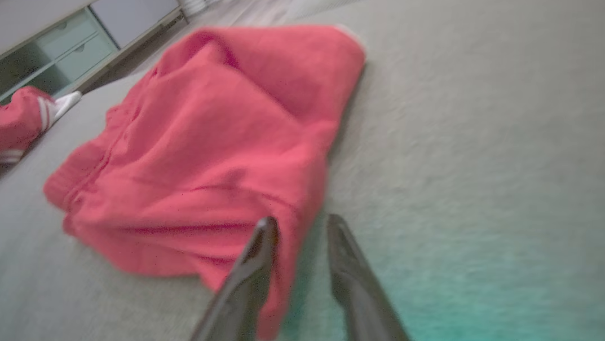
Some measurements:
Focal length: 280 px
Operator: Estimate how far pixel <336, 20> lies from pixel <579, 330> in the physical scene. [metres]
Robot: 0.289
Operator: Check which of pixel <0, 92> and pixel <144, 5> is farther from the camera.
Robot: pixel <144, 5>
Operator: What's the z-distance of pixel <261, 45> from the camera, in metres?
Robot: 0.146
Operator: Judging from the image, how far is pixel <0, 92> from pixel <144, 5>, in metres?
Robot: 1.267
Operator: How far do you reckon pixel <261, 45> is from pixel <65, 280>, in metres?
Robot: 0.182
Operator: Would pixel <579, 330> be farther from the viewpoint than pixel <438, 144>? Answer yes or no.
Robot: no
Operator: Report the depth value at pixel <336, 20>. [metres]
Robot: 0.285
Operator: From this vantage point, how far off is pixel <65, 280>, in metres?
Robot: 0.159
